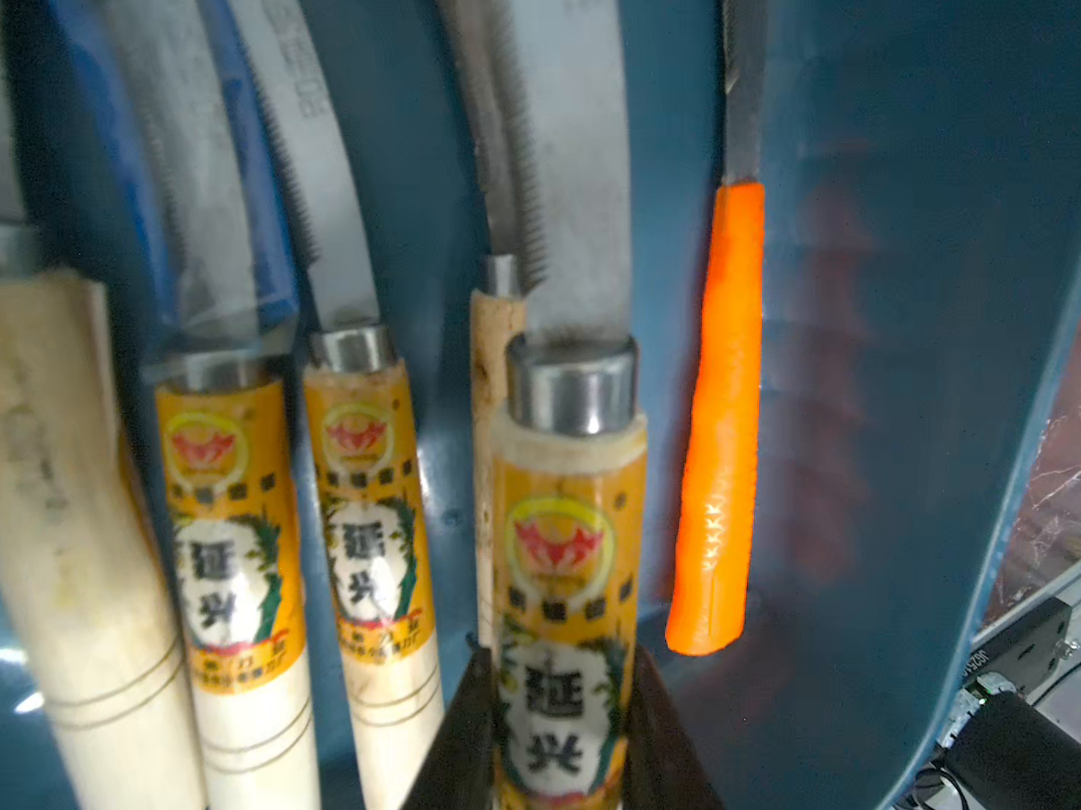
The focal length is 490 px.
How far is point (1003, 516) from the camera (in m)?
0.116
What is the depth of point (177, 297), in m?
0.091
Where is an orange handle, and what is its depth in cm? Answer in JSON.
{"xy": [705, 616], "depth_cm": 17.1}
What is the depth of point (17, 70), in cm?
7.9
